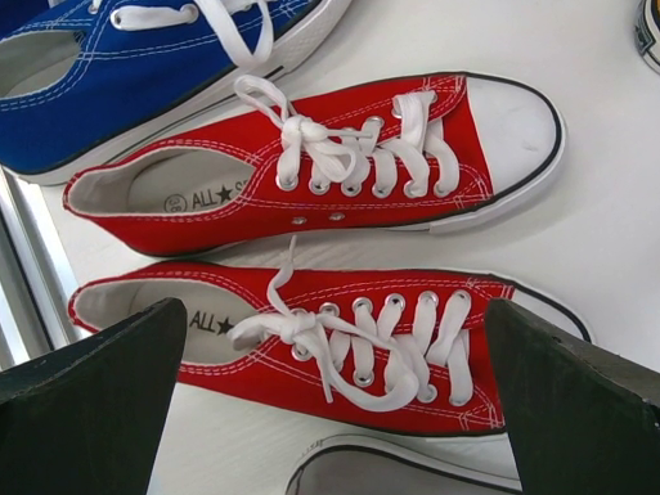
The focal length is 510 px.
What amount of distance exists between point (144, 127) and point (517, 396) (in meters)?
0.250

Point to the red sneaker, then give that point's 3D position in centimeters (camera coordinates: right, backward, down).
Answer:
[346,345], at (0.8, -23.1, 4.5)

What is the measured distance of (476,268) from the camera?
0.947 feet

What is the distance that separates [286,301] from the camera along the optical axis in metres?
0.236

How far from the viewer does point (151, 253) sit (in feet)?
0.893

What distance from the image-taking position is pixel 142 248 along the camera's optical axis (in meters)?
0.264

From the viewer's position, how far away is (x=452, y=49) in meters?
0.307

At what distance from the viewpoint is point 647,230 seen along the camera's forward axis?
0.285m

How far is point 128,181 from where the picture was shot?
0.274 metres

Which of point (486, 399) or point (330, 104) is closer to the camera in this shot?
point (486, 399)

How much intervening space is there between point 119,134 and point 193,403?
0.520 feet

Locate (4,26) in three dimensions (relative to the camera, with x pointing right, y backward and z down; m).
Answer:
(-0.180, -0.282, -0.123)

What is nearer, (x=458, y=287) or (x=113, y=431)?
(x=113, y=431)

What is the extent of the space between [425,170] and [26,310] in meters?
0.252

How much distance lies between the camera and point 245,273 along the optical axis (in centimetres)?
24.2

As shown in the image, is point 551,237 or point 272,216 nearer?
point 272,216

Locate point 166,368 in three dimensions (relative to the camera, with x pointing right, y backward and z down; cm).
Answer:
(-4.3, -13.5, 3.2)

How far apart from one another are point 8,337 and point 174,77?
182 mm
